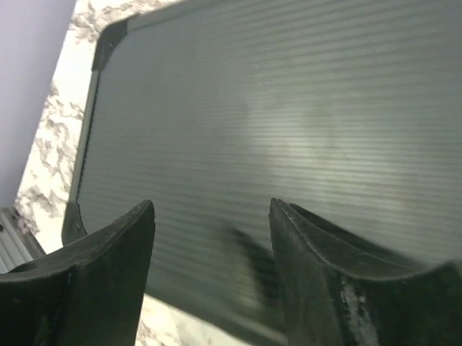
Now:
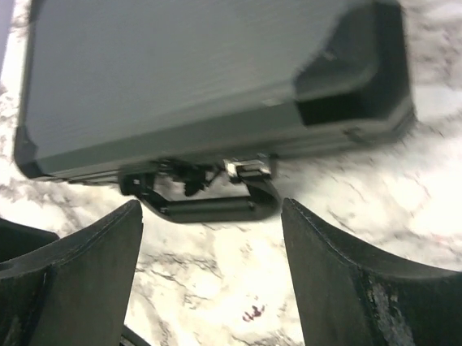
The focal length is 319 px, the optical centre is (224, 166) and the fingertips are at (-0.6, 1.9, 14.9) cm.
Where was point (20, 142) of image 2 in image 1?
[73, 223]
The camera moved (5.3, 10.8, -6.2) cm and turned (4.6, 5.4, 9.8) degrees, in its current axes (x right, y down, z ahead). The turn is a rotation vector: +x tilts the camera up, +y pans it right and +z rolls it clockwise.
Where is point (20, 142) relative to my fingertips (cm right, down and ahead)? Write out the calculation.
In image 1: (73, 223)
Lens distortion: small
Without the rotation = (73, 223) rotated by (-4.6, -5.4, -9.8) degrees = (46, 283)
Shift in y = 283 - 142 = 141 px
Pixels from centre = 283 - 166 = 117 px
Depth = (focal length * move down - pixels from centre * move ahead) / shift = (319 * 10.8 - 117 * (-6.2)) / 141 = (3445.2 - (-725.4)) / 141 = 4170.6 / 141 = 29.6 cm
Right of the camera ≈ -19.1 cm
Down from the camera ≈ -2.2 cm
From the fingertips = (right, down, depth) - fingertips = (-19.1, -2.2, 29.6) - (-0.6, 1.9, 14.9) = (-18.5, -4.1, 14.7) cm
Would closing now pinch that exact spot? no
